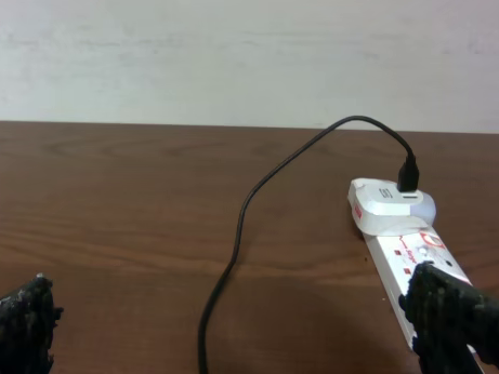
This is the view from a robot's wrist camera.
Please say distance from gripper finger tip until the white adapter at (393, 215).
Options: 10.6 inches | 4.9 inches
Answer: 10.6 inches
